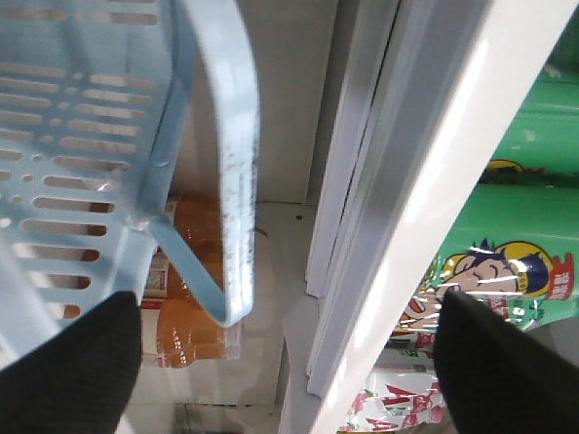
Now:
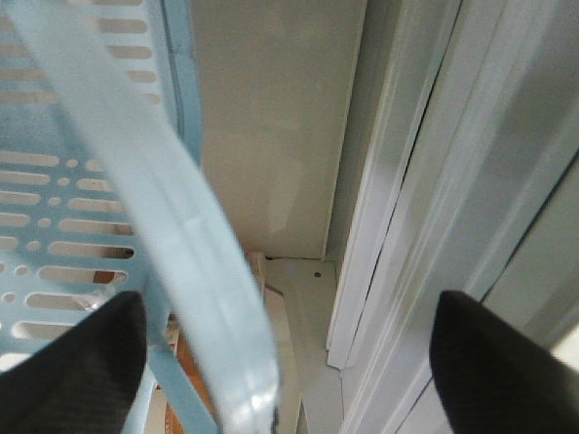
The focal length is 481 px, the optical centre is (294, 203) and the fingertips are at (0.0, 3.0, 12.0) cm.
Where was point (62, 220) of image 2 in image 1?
[71, 121]
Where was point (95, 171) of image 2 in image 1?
[99, 83]
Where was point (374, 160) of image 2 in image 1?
[349, 82]
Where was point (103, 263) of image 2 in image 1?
[108, 156]
